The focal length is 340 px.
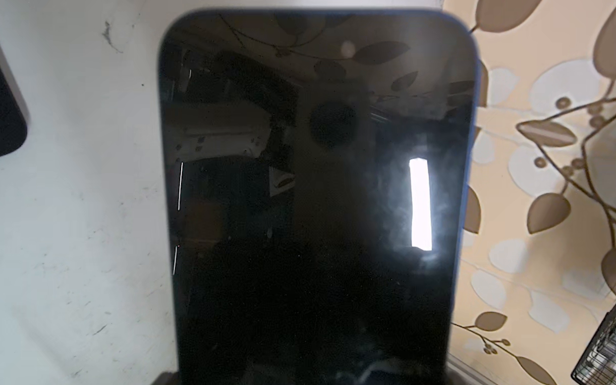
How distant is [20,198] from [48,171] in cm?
1.8

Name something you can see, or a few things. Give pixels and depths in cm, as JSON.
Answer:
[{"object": "blue-edged phone", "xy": [315, 224], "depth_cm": 8.3}]

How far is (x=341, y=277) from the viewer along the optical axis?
0.279 ft

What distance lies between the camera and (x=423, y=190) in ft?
0.262

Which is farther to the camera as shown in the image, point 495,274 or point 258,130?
point 495,274

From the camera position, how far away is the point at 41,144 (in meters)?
0.175

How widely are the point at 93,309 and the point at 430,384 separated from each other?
22.4 centimetres

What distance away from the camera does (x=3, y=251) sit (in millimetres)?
177

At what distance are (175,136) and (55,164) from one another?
14.5 centimetres

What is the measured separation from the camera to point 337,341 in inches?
3.46

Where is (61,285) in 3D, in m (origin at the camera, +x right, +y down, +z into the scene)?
(-0.149, 0.053, 0.205)

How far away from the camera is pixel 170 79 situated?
78mm

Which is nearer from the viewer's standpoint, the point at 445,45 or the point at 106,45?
the point at 445,45

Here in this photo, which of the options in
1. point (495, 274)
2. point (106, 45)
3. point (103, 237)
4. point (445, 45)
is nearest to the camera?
point (445, 45)

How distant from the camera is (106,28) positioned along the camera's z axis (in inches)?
7.09

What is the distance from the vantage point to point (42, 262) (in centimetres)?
19.3

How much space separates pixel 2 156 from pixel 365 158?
18.2 cm

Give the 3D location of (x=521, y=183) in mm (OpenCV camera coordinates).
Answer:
(347, -13, 547)
